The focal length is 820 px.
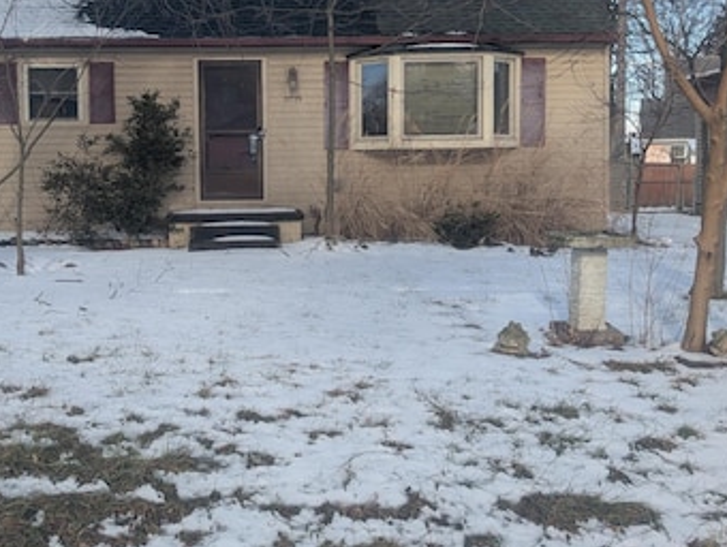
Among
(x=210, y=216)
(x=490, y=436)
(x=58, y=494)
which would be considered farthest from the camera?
(x=210, y=216)

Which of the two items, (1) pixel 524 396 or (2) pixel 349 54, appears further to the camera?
(2) pixel 349 54

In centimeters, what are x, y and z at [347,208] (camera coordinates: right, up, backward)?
(-25, 94, -1178)

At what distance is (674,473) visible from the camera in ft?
12.2

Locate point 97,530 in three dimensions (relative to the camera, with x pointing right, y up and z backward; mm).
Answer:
(-968, -934, -2960)

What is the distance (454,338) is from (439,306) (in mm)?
1115

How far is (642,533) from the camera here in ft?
10.6

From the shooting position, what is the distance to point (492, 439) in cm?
396

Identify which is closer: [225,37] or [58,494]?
[58,494]

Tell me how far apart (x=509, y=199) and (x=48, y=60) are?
711 cm

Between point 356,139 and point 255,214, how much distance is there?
2.22m

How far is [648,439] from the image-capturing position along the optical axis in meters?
4.05

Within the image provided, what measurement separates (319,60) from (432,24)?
178cm

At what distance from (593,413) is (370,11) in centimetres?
956

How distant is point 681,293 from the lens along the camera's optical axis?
762 cm

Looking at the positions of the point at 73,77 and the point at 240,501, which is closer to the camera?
the point at 240,501

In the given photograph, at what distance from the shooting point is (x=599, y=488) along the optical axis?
355 centimetres

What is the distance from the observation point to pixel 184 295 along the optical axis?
7.12 m

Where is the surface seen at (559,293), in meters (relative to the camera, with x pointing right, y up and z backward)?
(1.68, -0.16, -7.49)

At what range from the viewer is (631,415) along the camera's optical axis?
4.37 metres

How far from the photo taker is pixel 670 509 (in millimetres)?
3402

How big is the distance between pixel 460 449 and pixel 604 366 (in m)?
1.76

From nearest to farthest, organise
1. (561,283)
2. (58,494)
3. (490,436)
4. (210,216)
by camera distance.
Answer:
(58,494) < (490,436) < (561,283) < (210,216)
